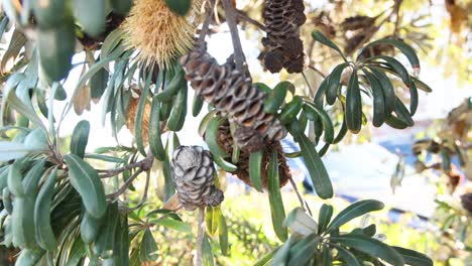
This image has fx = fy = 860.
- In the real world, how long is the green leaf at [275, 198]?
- 3.5 inches
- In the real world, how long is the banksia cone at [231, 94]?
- 4.6 inches
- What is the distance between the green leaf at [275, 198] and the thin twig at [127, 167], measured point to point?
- 7.0 inches
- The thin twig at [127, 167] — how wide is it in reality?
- 0.2 inches
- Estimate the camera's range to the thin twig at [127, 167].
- 37.0 inches
